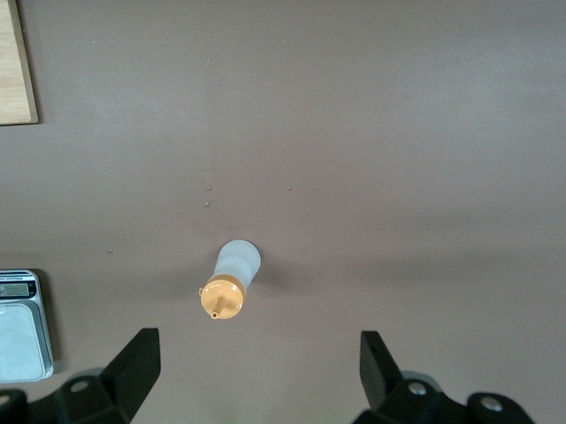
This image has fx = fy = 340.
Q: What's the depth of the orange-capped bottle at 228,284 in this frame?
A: About 409 millimeters from the camera.
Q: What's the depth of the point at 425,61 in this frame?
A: About 518 millimeters from the camera.
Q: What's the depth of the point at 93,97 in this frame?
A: About 534 millimeters from the camera.
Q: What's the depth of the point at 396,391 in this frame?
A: About 104 millimeters from the camera.
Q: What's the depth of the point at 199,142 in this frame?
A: About 546 millimeters from the camera.
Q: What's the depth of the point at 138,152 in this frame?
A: About 550 millimeters from the camera.
